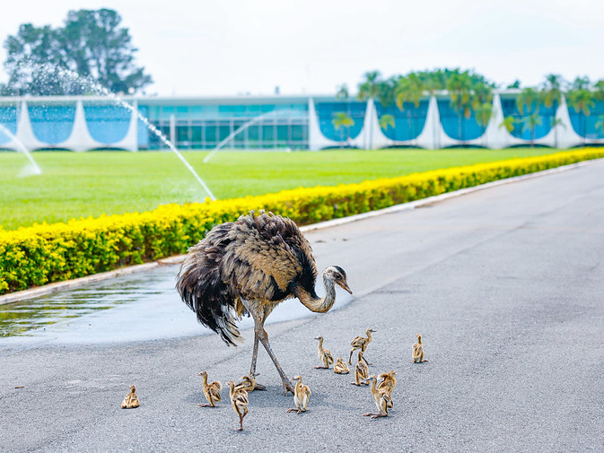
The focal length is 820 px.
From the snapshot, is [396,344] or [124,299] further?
[124,299]

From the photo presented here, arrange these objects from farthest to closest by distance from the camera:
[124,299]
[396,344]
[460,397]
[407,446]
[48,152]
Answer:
[48,152]
[124,299]
[396,344]
[460,397]
[407,446]

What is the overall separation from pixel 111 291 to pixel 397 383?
5.65 m

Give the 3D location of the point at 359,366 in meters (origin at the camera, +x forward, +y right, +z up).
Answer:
(6.65, 0.46, -1.13)

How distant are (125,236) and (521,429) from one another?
8544 mm

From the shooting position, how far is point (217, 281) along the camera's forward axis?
6444 mm

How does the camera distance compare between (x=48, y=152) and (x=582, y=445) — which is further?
(x=48, y=152)

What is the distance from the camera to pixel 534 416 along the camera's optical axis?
5.91m

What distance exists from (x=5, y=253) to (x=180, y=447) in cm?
621

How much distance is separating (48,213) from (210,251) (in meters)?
15.0

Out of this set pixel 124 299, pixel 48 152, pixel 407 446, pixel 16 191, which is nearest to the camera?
pixel 407 446

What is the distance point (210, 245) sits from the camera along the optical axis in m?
6.56

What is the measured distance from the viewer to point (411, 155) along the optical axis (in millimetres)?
64524

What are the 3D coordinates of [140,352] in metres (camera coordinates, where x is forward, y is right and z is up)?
(7.86, -1.54, -1.21)

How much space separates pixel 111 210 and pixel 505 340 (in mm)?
14904

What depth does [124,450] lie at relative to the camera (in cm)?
524

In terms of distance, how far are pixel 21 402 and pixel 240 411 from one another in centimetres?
188

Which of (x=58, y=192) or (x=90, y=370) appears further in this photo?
(x=58, y=192)

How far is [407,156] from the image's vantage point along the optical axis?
62.3m

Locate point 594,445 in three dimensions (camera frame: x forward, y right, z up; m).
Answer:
(5.35, 1.90, -1.42)

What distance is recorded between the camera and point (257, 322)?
6.48m

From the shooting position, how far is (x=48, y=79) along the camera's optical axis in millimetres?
65757

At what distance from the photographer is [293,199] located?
18328mm
